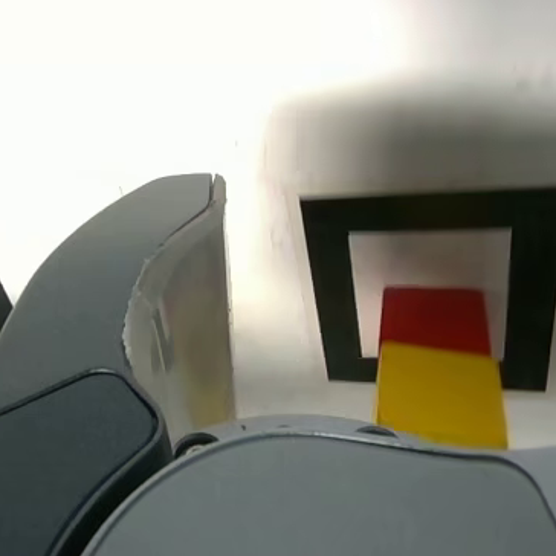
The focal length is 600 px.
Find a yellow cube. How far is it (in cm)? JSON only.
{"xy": [440, 394], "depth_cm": 20.1}
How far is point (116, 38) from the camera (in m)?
0.22
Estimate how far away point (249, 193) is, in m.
0.25
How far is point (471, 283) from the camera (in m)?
0.24
